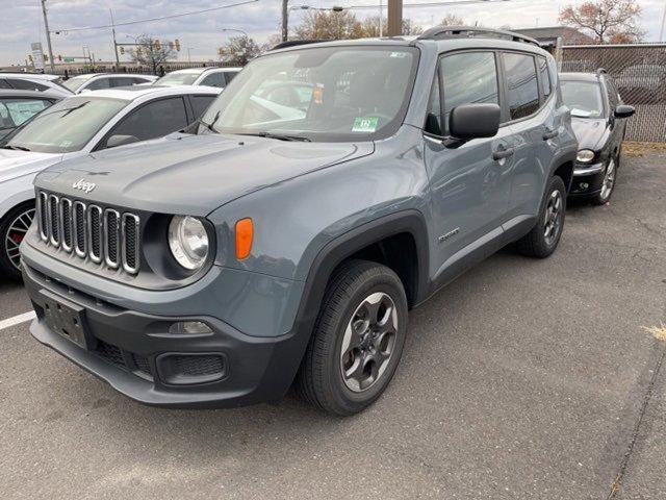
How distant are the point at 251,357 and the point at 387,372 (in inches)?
39.2

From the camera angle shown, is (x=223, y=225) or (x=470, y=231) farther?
(x=470, y=231)

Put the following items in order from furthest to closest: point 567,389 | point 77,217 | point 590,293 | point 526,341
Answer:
point 590,293
point 526,341
point 567,389
point 77,217

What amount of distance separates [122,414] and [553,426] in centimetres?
218

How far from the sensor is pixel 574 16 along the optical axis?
62688 millimetres

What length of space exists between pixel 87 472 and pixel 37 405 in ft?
2.33

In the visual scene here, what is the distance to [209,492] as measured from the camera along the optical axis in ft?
7.57

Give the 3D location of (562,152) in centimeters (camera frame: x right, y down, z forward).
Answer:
(198, -84, 473)

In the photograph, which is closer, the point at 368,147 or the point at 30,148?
the point at 368,147

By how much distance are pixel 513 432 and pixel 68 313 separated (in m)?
2.14

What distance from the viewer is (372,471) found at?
2.41 metres

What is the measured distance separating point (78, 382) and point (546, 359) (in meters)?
2.76

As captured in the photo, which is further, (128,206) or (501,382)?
(501,382)

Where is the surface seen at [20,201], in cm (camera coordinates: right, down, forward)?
(-251, -39, 439)

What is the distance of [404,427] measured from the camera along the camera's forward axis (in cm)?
270

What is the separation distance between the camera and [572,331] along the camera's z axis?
368 centimetres

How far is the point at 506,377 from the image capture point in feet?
10.3

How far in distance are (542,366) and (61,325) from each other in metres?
2.62

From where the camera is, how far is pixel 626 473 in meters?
2.37

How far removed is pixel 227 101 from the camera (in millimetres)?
3793

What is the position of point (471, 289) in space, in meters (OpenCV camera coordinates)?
(1.12, 0.31, 4.41)

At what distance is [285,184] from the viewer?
227 centimetres

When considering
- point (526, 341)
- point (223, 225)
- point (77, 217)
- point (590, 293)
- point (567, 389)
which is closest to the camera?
point (223, 225)
